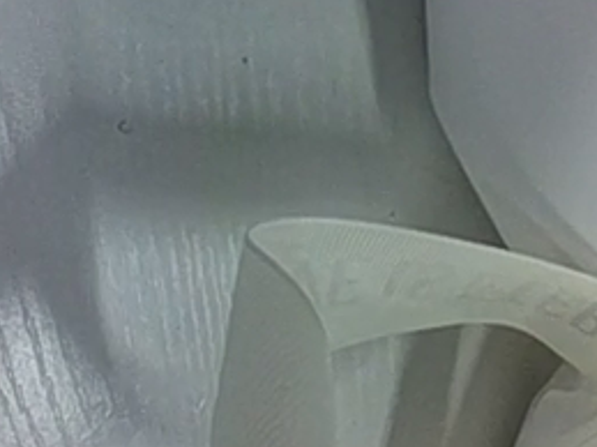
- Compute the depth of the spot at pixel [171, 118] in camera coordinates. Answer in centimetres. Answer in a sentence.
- The spot at pixel [171, 118] lies at roughly 12.8 cm from the camera.
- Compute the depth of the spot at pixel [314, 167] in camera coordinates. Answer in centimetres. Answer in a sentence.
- The spot at pixel [314, 167] lies at roughly 14.9 cm from the camera.
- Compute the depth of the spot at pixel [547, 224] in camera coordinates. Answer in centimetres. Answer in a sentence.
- The spot at pixel [547, 224] lies at roughly 14.0 cm from the camera.
